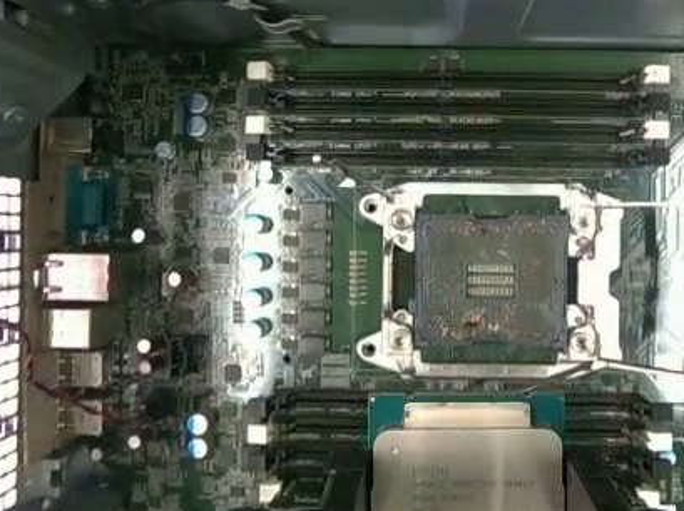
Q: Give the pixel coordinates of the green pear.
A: I don't see a green pear.
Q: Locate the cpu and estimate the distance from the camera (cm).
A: <467, 501>, 14.9 centimeters
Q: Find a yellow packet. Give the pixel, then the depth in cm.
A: There isn't a yellow packet in this view.
